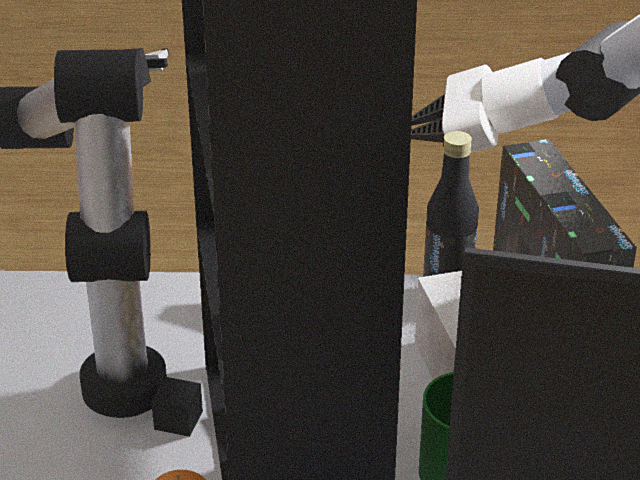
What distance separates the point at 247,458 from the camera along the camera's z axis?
1181 mm

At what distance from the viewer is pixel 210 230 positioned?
137.2 centimetres

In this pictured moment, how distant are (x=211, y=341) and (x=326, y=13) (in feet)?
2.01

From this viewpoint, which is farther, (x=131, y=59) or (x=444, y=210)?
(x=444, y=210)

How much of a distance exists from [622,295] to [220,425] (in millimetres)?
602

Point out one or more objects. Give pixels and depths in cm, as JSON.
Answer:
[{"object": "cube", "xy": [177, 406], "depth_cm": 139.0}]

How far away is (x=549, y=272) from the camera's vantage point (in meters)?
0.94

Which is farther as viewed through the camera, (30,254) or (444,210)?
(30,254)

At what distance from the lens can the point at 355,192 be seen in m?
1.04

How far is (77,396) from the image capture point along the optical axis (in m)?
1.46

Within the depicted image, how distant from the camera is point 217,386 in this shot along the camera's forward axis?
146.8cm

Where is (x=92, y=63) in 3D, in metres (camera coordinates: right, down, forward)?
(-0.221, -0.171, 1.279)

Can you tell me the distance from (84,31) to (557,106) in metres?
2.81

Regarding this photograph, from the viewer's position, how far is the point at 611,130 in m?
3.60

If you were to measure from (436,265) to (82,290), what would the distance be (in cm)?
43.7

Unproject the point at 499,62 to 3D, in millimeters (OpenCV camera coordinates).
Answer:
(535, -529, 3926)

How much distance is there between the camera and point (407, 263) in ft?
10.14

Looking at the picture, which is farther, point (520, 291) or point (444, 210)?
point (444, 210)
